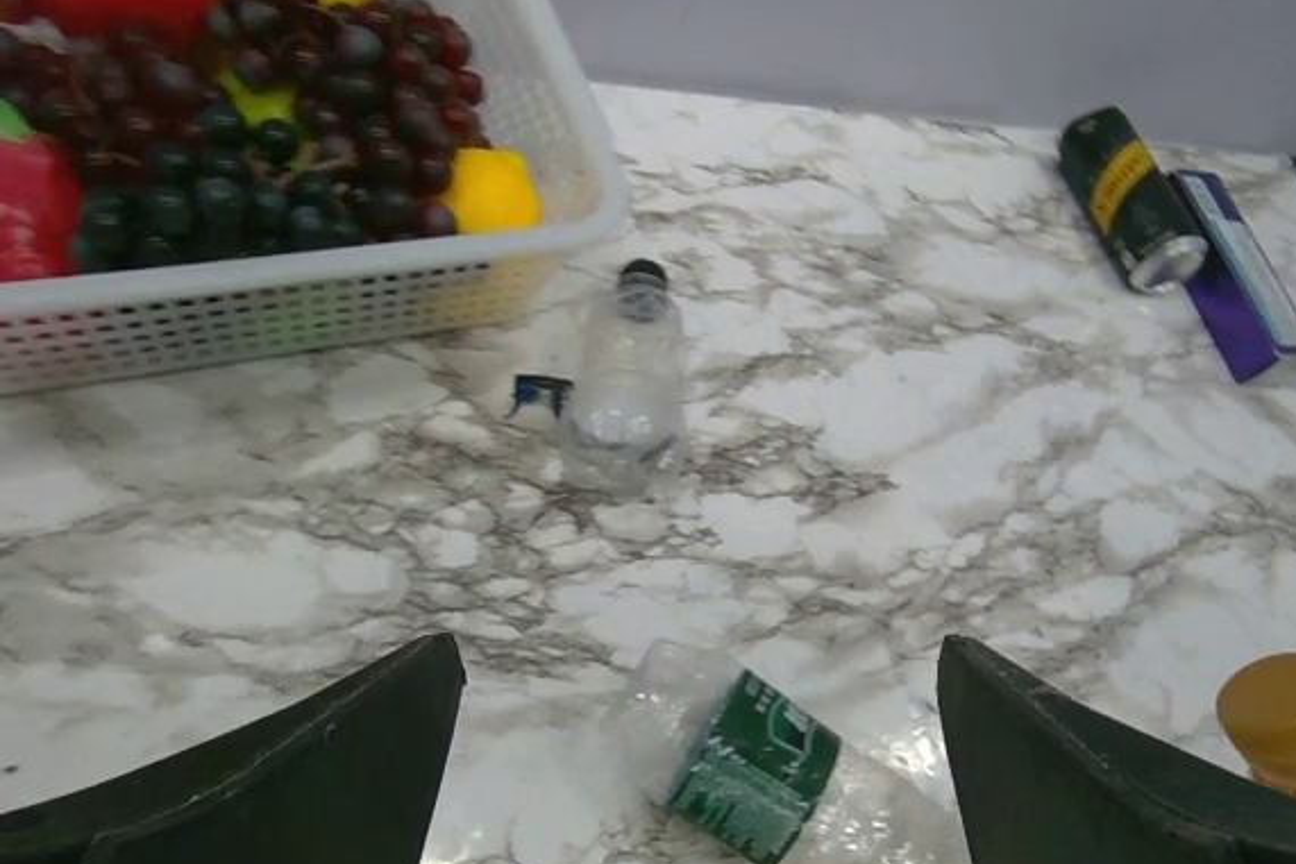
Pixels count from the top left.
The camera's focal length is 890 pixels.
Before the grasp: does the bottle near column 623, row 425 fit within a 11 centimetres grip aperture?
Yes
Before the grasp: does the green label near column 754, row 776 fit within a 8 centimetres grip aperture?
Yes
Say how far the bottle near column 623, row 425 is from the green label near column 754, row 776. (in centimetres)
Looks like 17.1 centimetres.
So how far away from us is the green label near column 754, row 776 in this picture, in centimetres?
I'd estimate 37.3 centimetres.
